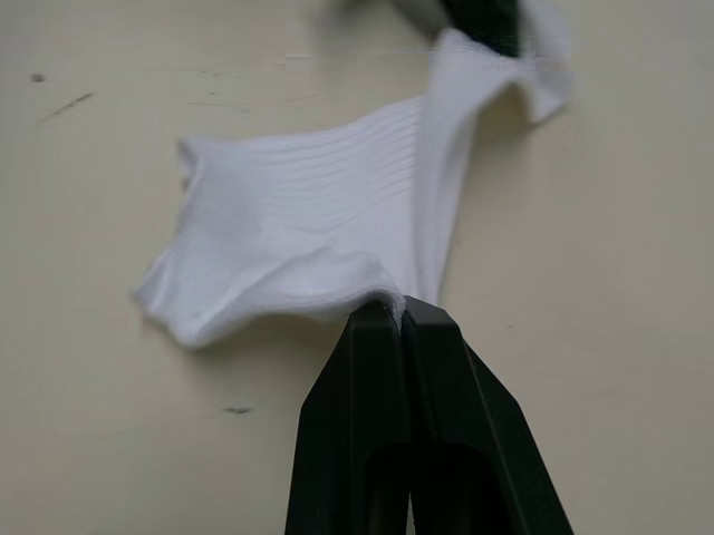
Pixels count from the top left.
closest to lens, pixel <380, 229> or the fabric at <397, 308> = the fabric at <397, 308>
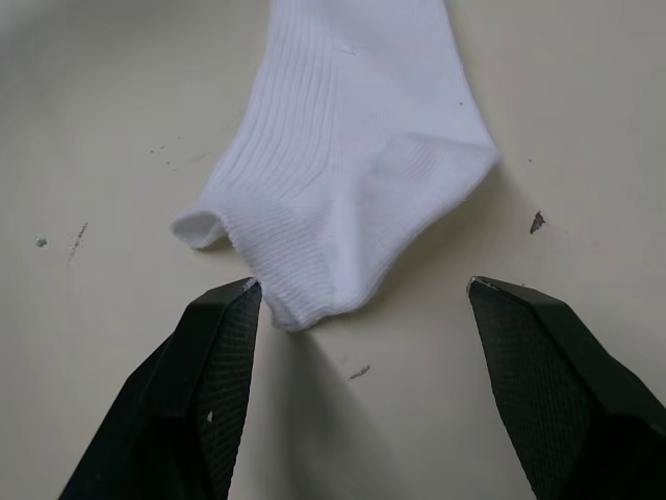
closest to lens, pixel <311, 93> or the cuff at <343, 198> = the cuff at <343, 198>
